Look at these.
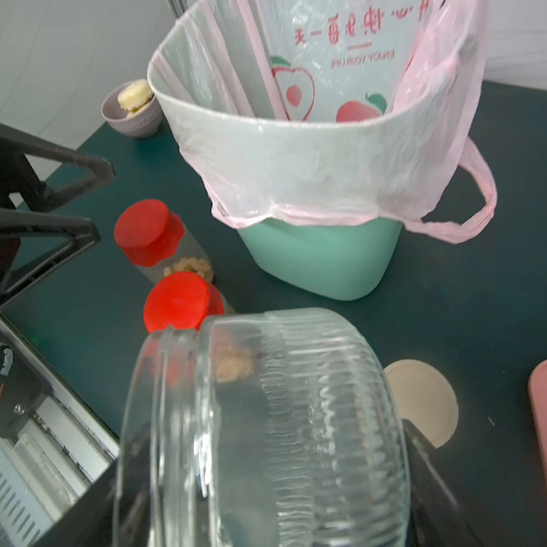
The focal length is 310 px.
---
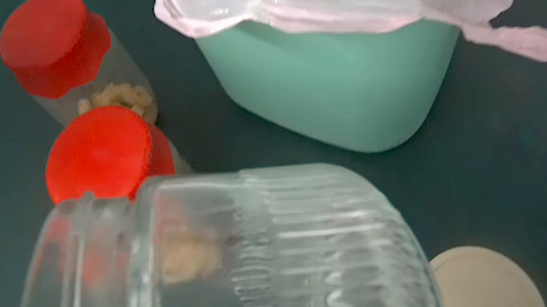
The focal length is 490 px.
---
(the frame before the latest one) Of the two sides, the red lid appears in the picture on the left.
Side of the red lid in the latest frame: left.
